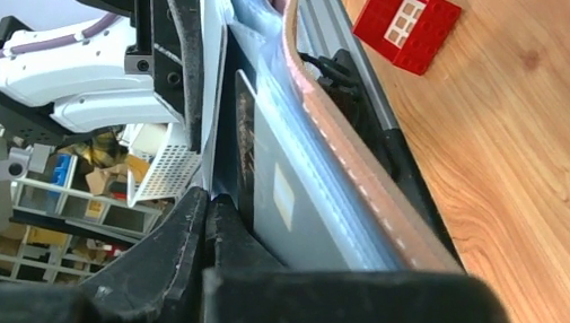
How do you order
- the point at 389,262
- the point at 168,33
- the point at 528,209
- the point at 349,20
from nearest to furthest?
the point at 389,262 < the point at 168,33 < the point at 528,209 < the point at 349,20

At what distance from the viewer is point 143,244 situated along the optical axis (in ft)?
0.322

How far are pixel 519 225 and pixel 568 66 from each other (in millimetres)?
103

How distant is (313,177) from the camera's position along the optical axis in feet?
0.258

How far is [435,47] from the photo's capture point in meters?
0.421

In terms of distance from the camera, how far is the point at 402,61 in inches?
16.65

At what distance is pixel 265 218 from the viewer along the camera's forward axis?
106 millimetres

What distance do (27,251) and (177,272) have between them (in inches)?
185.76

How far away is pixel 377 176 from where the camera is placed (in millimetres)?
73

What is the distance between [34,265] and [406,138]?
14.744 feet

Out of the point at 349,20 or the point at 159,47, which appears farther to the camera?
the point at 349,20

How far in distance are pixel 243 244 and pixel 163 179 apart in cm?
85.8

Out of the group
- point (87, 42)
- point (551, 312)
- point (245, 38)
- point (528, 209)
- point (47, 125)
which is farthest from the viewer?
point (47, 125)

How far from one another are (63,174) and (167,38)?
4.345m

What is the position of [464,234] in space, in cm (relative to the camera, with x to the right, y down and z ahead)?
(12.3, 5.0, 35.3)

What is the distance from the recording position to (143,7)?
0.228 metres

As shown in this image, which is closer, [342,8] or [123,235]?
[342,8]

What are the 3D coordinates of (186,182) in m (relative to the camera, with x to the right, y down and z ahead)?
(-0.200, 0.042, 0.966)

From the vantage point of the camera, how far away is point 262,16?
0.097 meters

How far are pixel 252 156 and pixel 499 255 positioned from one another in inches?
10.50

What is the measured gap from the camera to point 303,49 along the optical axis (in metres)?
0.668

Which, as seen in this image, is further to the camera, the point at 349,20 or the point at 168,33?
the point at 349,20

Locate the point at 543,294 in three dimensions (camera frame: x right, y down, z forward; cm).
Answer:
(14.5, 7.5, 29.5)
